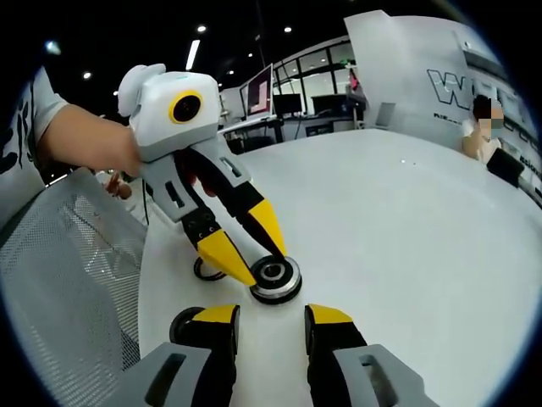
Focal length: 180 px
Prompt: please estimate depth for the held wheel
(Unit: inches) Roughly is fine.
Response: 5 inches, roughly.

